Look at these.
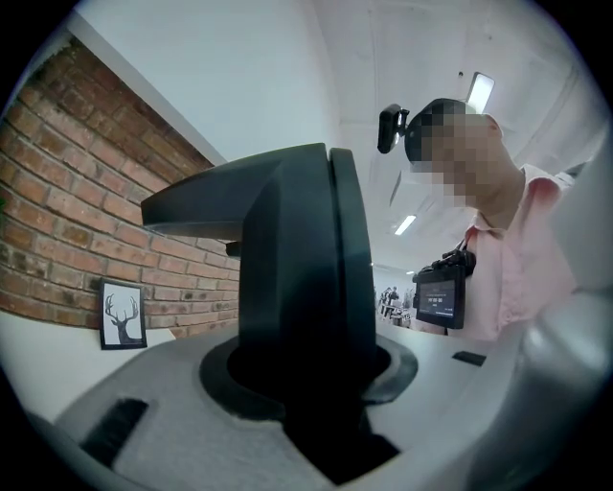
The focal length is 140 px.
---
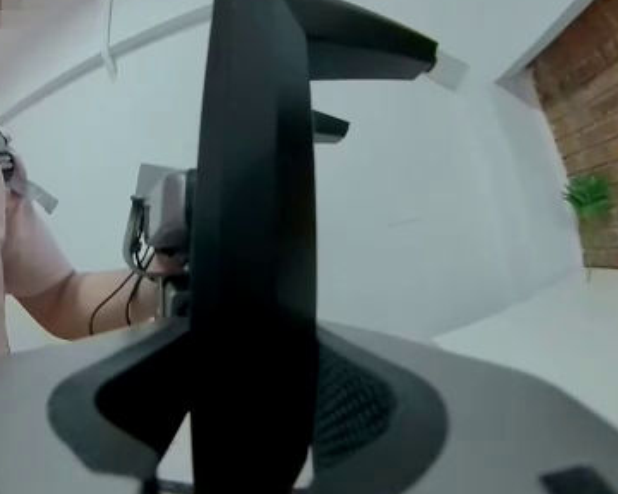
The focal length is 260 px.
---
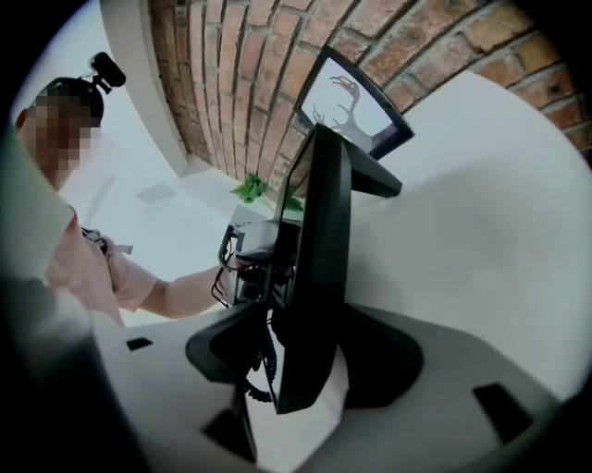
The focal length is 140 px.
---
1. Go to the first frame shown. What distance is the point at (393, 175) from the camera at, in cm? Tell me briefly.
The camera is 221 centimeters from the point at (393, 175).
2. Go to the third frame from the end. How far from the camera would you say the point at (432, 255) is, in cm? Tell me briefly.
I'd estimate 342 centimeters.
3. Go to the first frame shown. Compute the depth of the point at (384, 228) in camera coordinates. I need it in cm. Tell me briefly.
The camera is 372 centimeters from the point at (384, 228).
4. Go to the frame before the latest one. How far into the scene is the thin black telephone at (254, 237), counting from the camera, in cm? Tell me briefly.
Roughly 9 centimeters.
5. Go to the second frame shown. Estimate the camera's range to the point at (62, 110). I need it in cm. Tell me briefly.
Approximately 79 centimeters.
